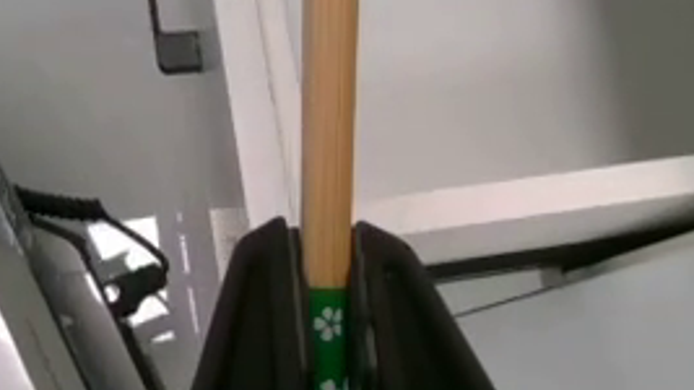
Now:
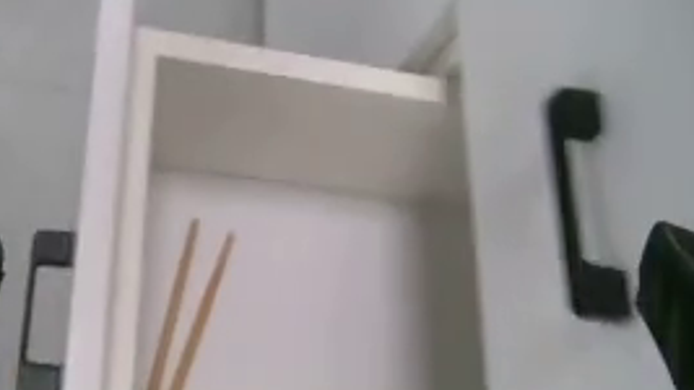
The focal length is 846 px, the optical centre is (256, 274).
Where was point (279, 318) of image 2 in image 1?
out of view
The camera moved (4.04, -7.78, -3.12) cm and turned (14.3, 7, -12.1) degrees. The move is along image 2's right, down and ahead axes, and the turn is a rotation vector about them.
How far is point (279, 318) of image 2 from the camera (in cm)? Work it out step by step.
In image 1: out of view, so can't triangulate
Estimated depth ≈ 57.8 cm
